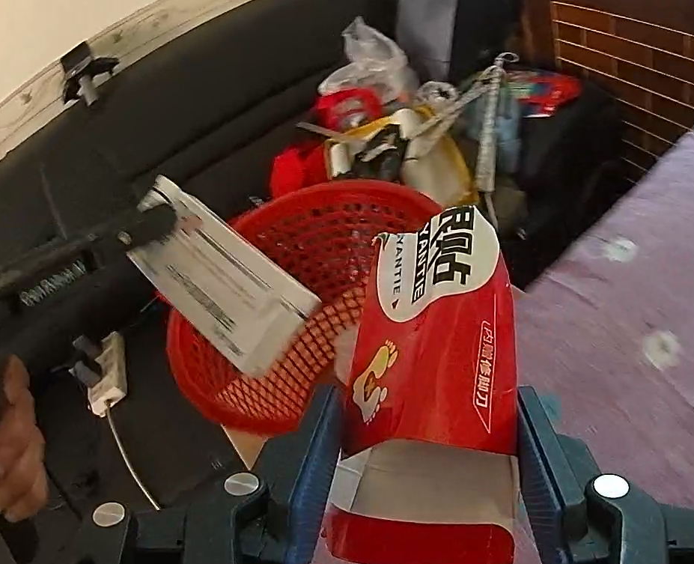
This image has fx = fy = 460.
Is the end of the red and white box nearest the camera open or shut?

The near end of the box is open, with its flap hanging out.

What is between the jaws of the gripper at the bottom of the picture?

The gripper is holding a red and white cardboard box with a yellow foot picture on it.

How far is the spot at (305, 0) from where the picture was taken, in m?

1.046 m

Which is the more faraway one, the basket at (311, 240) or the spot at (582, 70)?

the spot at (582, 70)

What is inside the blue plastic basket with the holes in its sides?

The basket is red, not blue.

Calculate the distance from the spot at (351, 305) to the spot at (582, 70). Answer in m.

0.938 m

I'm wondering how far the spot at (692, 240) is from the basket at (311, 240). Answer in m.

0.300 m

